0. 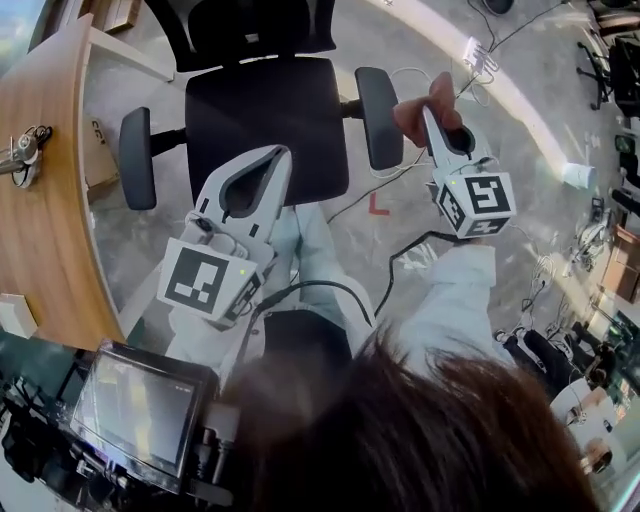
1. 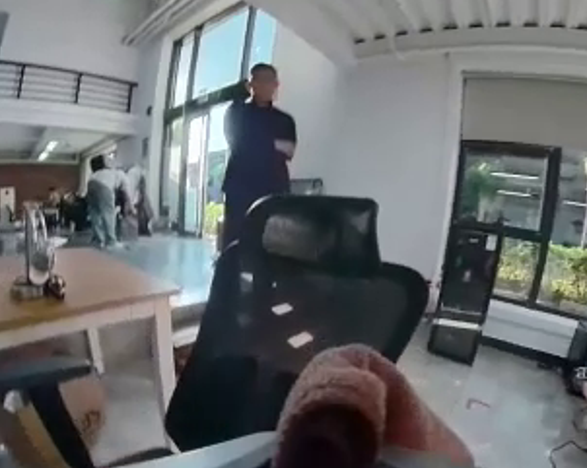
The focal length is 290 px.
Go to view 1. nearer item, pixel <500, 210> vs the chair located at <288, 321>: The chair located at <288, 321>.
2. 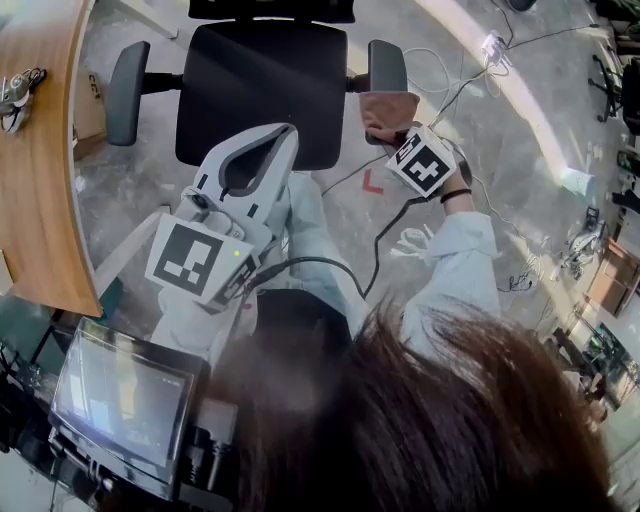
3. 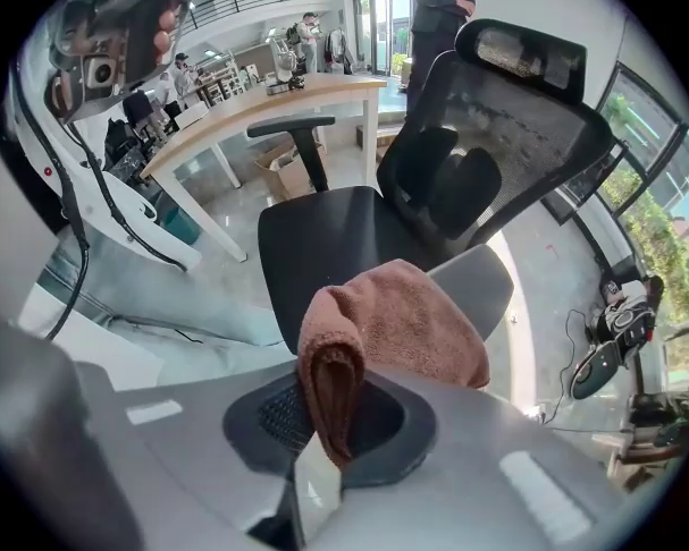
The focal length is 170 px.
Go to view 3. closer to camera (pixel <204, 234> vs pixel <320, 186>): Pixel <320, 186>.
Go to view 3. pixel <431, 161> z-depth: 0.41 m.
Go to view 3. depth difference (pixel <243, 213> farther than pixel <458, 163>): 0.88 m.
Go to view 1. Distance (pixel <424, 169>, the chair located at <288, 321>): 2.74 m.
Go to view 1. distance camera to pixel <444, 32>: 2.51 m.
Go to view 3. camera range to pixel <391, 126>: 1.37 m.
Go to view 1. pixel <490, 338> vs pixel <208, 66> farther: Pixel <208, 66>.
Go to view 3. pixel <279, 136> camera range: 1.19 m.
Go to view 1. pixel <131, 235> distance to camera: 4.69 m.
